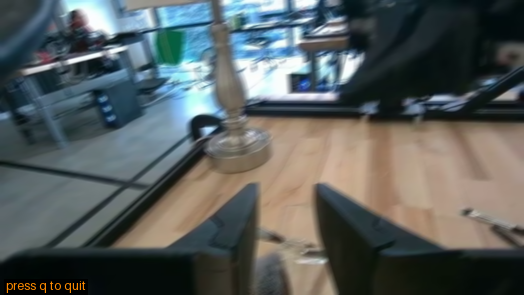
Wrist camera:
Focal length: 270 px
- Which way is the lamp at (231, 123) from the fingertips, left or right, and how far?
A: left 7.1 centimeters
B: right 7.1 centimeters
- A: left 7.1 centimeters
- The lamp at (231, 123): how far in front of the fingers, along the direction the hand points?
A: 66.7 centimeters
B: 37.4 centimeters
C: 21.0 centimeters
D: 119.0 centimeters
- B: 37.4 centimeters
